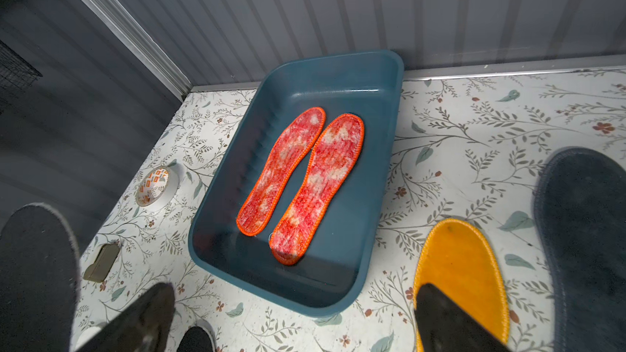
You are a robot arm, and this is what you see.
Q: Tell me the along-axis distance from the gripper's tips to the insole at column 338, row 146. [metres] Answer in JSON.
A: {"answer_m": 0.295}
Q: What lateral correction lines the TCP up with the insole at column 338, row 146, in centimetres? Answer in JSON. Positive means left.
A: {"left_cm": -6.3}
